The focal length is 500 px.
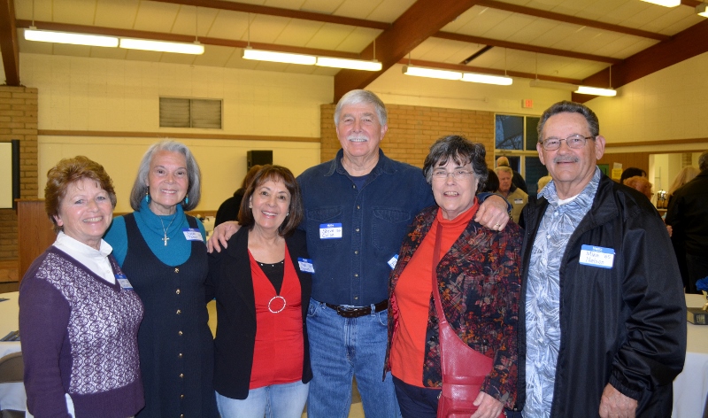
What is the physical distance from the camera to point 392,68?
482 inches

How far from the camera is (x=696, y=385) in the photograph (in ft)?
8.93

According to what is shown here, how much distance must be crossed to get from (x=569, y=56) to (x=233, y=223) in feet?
38.2

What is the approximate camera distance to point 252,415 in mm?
2299

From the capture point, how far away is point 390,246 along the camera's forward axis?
2.58m

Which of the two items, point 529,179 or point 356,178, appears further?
point 529,179

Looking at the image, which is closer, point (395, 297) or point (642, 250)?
point (642, 250)

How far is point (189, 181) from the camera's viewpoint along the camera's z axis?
8.40 ft

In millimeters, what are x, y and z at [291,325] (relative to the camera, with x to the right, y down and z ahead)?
(-299, 557, 2393)

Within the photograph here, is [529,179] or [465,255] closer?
[465,255]

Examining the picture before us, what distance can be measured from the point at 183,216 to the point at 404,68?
7798mm

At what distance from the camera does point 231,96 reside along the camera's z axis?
1130 centimetres

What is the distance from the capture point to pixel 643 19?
411 inches

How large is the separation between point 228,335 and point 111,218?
2.39 feet

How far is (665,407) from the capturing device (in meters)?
1.83

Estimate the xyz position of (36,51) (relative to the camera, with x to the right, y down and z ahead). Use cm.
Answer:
(-619, -307, 976)

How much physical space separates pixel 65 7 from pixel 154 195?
25.1ft

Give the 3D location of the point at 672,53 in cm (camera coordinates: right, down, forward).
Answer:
(748, -365, 1175)

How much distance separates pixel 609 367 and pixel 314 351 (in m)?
1.35

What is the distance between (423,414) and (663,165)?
47.6 feet

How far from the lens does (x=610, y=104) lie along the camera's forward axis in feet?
45.2

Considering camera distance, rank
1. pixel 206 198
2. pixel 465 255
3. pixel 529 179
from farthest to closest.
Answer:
pixel 529 179 > pixel 206 198 > pixel 465 255

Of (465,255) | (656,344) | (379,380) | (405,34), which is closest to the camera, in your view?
(656,344)
